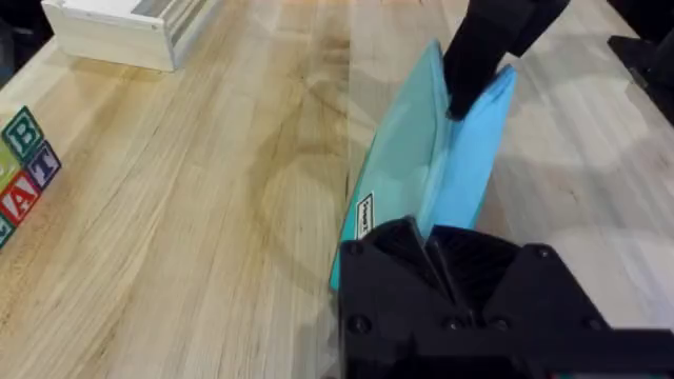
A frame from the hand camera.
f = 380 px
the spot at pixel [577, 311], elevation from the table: 17.1 cm
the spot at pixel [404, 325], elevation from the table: 16.4 cm
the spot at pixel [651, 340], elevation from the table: 18.0 cm
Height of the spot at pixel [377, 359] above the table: 16.6 cm
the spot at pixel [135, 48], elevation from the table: 2.1 cm
